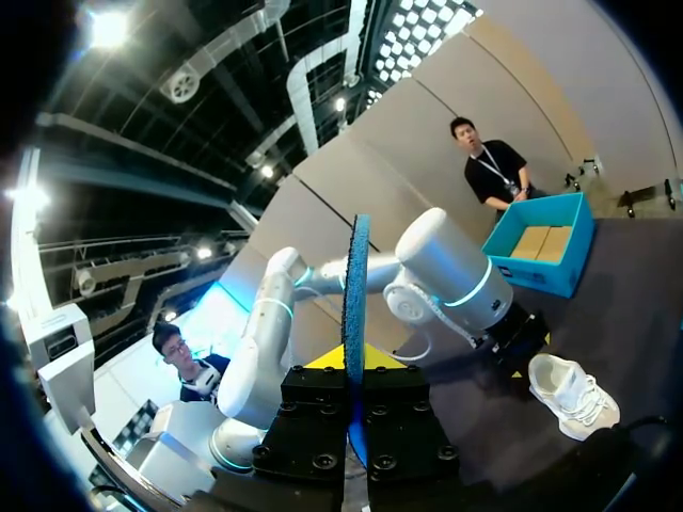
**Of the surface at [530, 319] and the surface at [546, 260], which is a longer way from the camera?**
the surface at [546, 260]

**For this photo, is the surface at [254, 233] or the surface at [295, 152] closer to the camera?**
the surface at [254, 233]

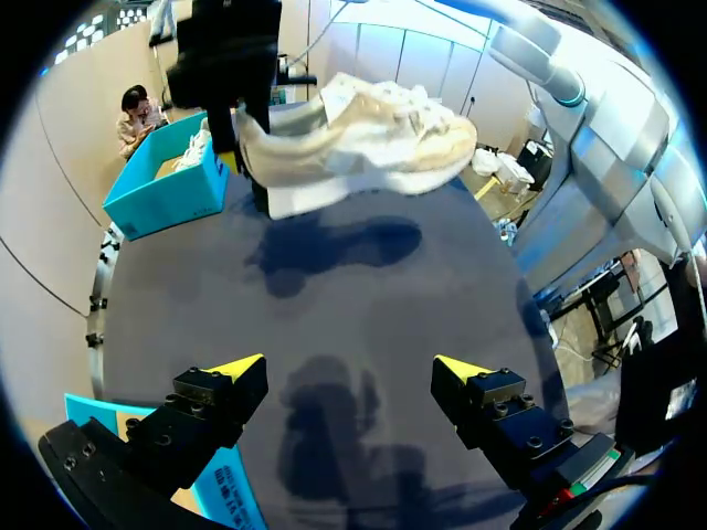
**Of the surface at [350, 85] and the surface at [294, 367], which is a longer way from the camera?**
the surface at [294, 367]

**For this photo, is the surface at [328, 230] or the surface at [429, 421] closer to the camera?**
the surface at [429, 421]

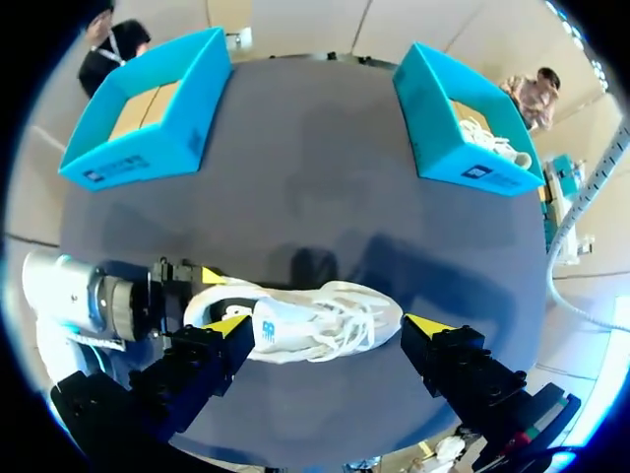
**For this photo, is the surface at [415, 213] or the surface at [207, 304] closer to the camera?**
the surface at [207, 304]

